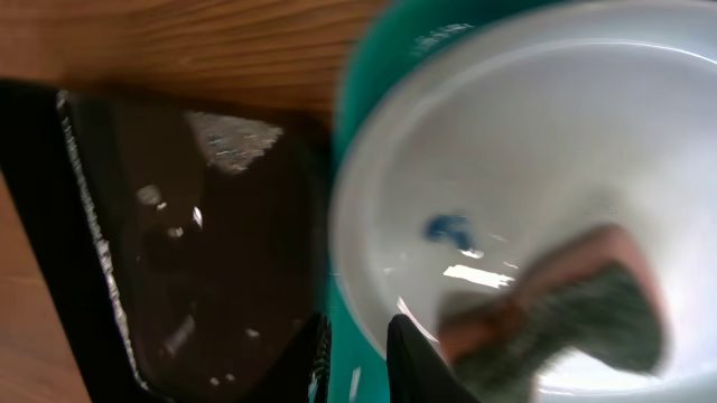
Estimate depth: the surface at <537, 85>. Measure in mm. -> 131mm
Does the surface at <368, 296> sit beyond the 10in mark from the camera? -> no
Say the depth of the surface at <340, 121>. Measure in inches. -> 6.0in
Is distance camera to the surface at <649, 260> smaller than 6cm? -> no
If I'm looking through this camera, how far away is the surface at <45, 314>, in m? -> 0.338m
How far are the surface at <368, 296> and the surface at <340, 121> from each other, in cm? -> 8.8cm
